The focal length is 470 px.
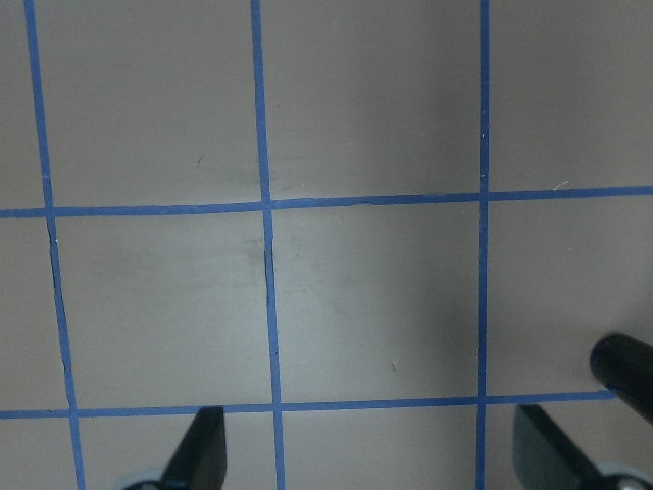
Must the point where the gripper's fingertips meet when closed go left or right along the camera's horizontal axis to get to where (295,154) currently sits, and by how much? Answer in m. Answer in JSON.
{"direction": "left", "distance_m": 0.051}

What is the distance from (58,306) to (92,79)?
259 millimetres

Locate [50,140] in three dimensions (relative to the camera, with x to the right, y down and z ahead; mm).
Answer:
(-308, -114, 517)

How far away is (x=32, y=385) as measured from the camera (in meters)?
0.555

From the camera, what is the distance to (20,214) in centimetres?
52.8

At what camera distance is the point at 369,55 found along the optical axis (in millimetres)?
505

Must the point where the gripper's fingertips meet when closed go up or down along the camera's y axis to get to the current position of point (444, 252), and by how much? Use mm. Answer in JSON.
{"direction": "up", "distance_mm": 49}

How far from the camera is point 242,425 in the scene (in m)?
0.561

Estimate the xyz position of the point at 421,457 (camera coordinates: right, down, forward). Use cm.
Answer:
(10.9, 25.7, 56.7)

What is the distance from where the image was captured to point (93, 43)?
50.3cm

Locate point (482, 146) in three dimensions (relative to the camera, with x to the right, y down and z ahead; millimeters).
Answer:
(166, -107, 518)

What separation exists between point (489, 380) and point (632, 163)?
291mm

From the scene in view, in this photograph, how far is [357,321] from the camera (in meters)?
0.544

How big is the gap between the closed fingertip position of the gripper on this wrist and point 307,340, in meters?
0.393

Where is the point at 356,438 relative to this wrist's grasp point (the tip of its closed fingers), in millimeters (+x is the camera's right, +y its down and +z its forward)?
(19, 174, 403)

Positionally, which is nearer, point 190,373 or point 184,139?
point 184,139

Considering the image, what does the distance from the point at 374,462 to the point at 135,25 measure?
1.853 ft

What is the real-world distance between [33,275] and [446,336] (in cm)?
47.9

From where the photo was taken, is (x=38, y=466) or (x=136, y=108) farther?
(x=38, y=466)

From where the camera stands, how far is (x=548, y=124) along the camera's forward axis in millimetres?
515

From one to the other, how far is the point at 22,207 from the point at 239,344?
0.287m

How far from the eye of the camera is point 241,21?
1.640 ft

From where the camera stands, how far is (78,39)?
0.502 meters

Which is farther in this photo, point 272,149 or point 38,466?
point 38,466

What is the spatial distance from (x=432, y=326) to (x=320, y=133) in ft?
0.829
